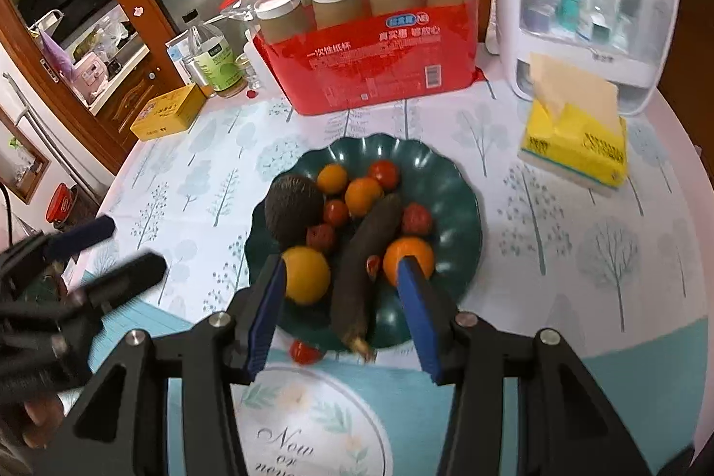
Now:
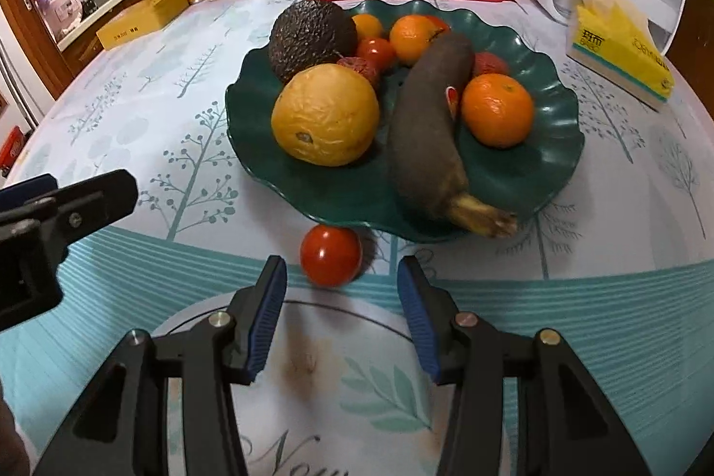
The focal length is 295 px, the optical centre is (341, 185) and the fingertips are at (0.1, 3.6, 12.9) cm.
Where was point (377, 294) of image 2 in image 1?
[330, 369]
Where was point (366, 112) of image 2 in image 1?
[317, 283]
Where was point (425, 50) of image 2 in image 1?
[367, 216]
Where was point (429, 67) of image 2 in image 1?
[360, 243]
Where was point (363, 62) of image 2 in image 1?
[323, 230]
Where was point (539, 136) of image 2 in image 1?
[442, 276]
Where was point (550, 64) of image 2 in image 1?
[472, 206]
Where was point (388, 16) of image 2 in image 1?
[354, 154]
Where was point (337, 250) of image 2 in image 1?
[305, 353]
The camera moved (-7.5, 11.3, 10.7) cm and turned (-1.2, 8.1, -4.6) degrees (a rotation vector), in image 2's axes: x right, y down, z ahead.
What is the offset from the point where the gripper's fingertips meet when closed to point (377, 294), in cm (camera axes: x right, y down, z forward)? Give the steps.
Same point in image 1: (330, 369)
Lens distortion: too large to triangulate
Depth: about 12.6 cm
Right of the camera: about 1.6 cm
Down from the camera: about 4.9 cm
From the fingertips = (right, down, depth) - fingertips = (1.6, 4.9, 12.6) - (0.1, 3.6, 12.9) = (1.5, 1.3, -0.3) cm
If I closed now, would that point be between the fingertips? maybe
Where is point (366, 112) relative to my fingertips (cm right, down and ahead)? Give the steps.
Same point in image 1: (317, 283)
Lens distortion: small
Corrected for the turn = (317, 283) rotated by (1.2, -8.1, 4.6) degrees = (267, 274)
Shift in y = 274 - 112 = 162 px
Pixels from centre = 274 - 185 = 89 px
Depth = (focal length * move down - pixels from centre * move ahead) / shift = (295 * 11.3 - 89 * 10.7) / 162 = (3333.5 - 952.3) / 162 = 2381.2 / 162 = 14.7 cm
Right of the camera: about 1.3 cm
Down from the camera: about -3.8 cm
From the fingertips = (right, down, depth) - fingertips = (1.3, -3.8, 14.7) - (0.1, 3.6, 12.9) = (1.2, -7.4, 1.8) cm
If I closed now, would that point be between the fingertips? no
